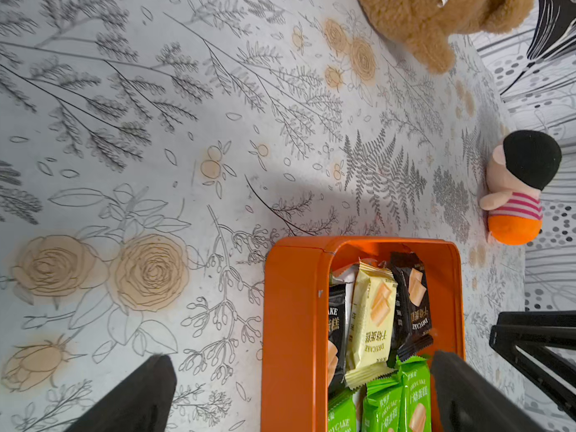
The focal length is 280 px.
1. Could you estimate how far the point at (533, 55) is from the camera?
It's roughly 50.1 centimeters from the lens.
2. distance from the point at (95, 398) to the point at (357, 343)?
That's roughly 16.5 centimeters.
3. Checking: how far is the point at (196, 110) from my camera right now?
Roughly 17.6 centimeters.
4. What is the depth value of the point at (169, 361)?
That's 9.9 centimeters.
5. Do you think the point at (357, 343) or the point at (218, 413) is closer to the camera?
Closer: the point at (218, 413)
6. Of the point at (275, 319) and the point at (95, 398), which is a longer way from the camera?
The point at (275, 319), I'd say.
7. Give the 3D distance separating the point at (218, 413) and the point at (533, 55).
About 71.9 centimeters.
